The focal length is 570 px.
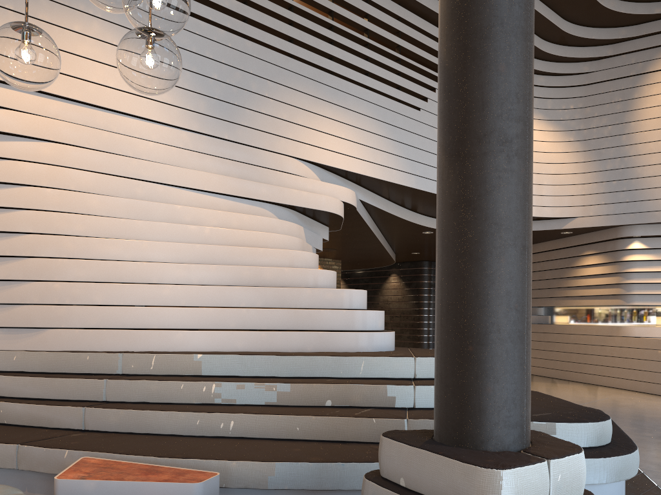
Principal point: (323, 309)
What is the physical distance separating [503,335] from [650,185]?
8213mm

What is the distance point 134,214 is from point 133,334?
1064 millimetres

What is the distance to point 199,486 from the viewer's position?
2.82 meters

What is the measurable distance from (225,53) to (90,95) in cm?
147

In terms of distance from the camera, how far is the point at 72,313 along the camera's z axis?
14.3 ft

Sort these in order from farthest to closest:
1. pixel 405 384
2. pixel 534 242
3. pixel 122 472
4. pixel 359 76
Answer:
pixel 534 242 > pixel 359 76 > pixel 405 384 > pixel 122 472

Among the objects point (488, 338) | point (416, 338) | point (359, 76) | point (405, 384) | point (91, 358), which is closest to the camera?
point (488, 338)

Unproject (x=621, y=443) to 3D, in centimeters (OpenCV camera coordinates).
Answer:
(201, 91, 383)

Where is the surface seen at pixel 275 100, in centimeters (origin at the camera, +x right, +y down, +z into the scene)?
(-50, -214, 585)

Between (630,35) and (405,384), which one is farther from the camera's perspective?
(630,35)

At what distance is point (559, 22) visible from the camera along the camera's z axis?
8.54 metres

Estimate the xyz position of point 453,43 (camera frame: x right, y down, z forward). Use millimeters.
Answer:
(504, -1035, 2215)

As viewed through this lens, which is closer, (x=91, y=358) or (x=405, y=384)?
(x=405, y=384)

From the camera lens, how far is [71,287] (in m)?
4.37

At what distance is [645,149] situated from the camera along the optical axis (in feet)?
29.0

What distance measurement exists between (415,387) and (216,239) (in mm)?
2244

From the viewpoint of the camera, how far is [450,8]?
2229mm

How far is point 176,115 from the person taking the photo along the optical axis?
5090 mm

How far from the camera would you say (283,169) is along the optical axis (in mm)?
5935

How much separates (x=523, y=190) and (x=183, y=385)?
276 cm

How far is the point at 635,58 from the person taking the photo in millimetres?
8890

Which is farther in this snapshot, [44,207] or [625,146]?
[625,146]

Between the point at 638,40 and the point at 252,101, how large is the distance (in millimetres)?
6762
